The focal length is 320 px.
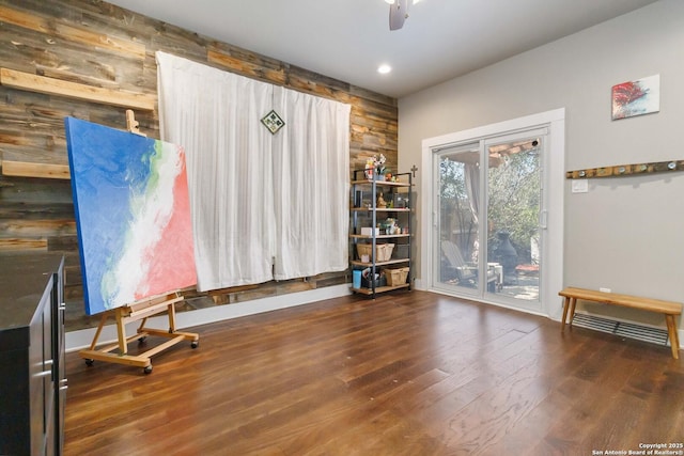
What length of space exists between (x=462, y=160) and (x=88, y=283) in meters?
4.09

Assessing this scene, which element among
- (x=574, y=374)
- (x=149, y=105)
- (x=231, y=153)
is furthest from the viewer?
(x=231, y=153)

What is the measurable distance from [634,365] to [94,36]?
487 centimetres

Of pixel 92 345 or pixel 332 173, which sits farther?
pixel 332 173

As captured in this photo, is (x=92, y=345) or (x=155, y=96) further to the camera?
(x=155, y=96)

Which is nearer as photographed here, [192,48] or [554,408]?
[554,408]

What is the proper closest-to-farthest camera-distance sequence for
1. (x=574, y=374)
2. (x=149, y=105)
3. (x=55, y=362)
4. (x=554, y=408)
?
(x=55, y=362) < (x=554, y=408) < (x=574, y=374) < (x=149, y=105)

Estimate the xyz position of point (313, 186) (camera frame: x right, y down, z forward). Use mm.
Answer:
(-348, -513, 3924)

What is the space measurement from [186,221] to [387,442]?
2273mm

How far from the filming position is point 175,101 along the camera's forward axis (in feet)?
9.63

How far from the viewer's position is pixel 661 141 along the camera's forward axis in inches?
106

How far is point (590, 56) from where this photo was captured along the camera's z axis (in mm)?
3061

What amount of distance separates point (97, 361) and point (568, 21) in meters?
4.91

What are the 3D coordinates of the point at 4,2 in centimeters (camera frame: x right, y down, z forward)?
(-244, -163, 231)

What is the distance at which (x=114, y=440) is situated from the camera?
1.54 meters

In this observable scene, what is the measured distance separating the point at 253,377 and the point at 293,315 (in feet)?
4.37

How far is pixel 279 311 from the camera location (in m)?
3.63

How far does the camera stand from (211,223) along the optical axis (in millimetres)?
3162

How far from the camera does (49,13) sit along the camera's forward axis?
96.6 inches

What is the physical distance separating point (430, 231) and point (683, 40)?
2955mm

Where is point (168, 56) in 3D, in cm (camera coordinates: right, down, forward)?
(-158, -157, 290)

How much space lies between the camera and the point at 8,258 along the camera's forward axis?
1.38m

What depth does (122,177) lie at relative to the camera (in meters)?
2.23
